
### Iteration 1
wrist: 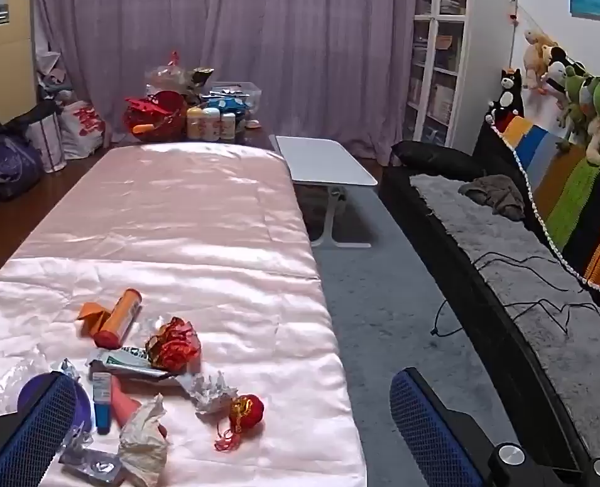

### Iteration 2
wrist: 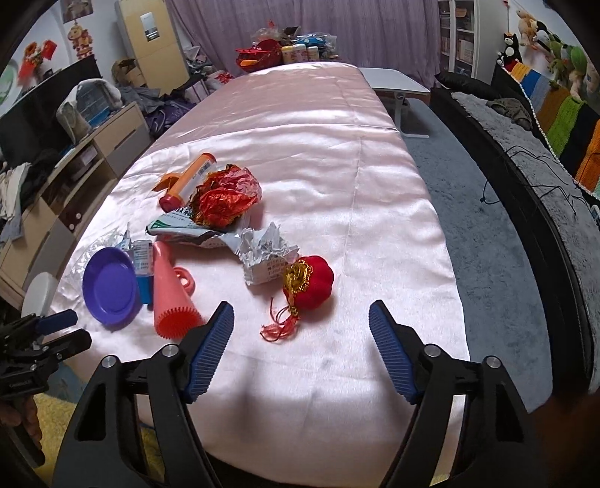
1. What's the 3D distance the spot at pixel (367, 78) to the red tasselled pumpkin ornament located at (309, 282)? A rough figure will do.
50 inches.
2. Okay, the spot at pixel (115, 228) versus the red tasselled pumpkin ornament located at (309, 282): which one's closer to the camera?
The red tasselled pumpkin ornament located at (309, 282).
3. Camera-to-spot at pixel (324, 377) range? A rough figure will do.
5 inches.
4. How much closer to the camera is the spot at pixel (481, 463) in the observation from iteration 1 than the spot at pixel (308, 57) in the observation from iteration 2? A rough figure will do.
27 inches.
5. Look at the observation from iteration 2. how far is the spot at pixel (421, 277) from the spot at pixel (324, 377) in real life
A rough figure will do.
4 inches.
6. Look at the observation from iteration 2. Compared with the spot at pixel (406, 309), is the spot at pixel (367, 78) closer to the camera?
No.
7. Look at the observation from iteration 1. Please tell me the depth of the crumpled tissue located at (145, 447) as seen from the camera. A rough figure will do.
11 inches.
